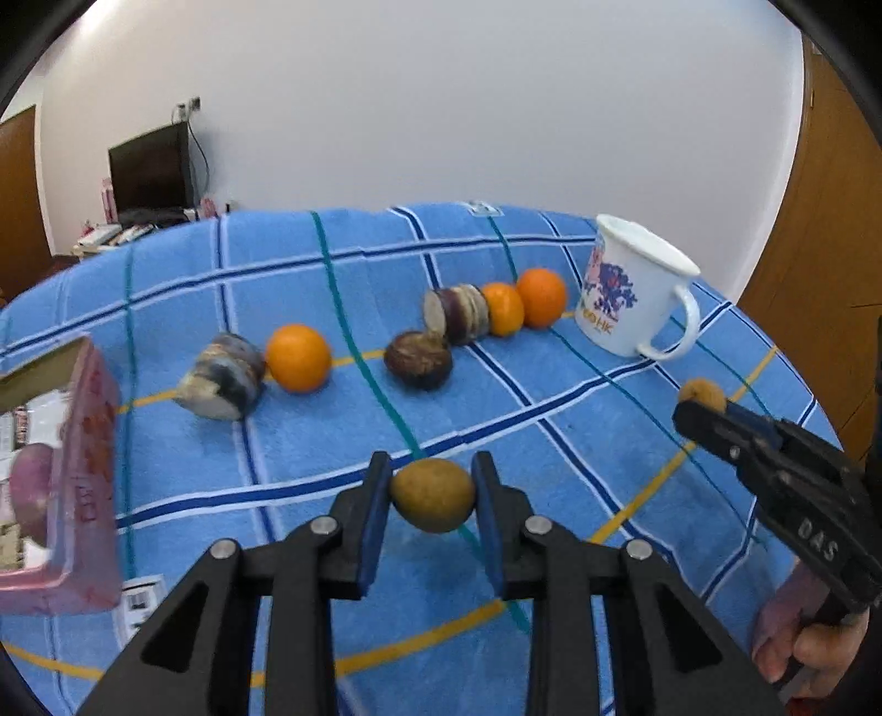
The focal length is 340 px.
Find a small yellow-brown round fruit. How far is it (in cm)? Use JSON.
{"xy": [433, 493], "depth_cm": 10.1}
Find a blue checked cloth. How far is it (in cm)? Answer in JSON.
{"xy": [565, 436], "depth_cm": 18.4}
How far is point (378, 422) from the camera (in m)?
0.174
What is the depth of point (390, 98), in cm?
84.9
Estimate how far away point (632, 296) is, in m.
0.220
